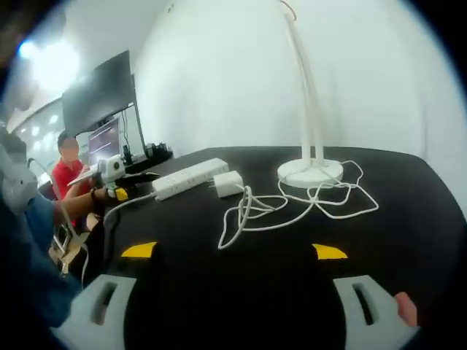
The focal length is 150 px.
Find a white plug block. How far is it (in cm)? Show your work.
Position in the image: (228, 182)
Edge pixels: (215, 187), (242, 180)
Size in the image = √((242 − 215)² + (187 − 180)²) = 28 px
Physical size ≈ 5.2 cm
Depth = focal length × physical size ÷ size in the image = 150 × 5.2 ÷ 28 = 27.9 cm
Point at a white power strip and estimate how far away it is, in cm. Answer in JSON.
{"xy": [174, 184], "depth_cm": 33.4}
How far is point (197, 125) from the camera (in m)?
1.061
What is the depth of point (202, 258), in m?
0.151
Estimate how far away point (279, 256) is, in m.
0.134
